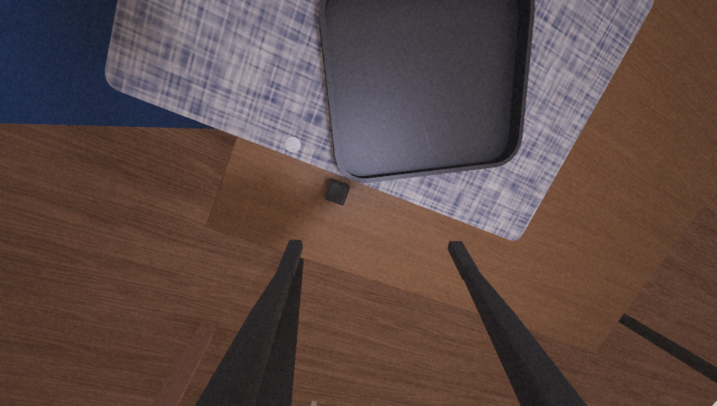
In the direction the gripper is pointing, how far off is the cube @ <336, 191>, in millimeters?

Approximately 151 mm

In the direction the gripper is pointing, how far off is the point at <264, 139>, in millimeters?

Approximately 173 mm

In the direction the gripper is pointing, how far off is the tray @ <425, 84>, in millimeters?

Approximately 216 mm

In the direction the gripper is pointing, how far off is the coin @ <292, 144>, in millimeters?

Approximately 175 mm

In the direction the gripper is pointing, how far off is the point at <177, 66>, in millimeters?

Approximately 175 mm

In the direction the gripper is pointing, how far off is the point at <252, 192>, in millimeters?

Approximately 156 mm

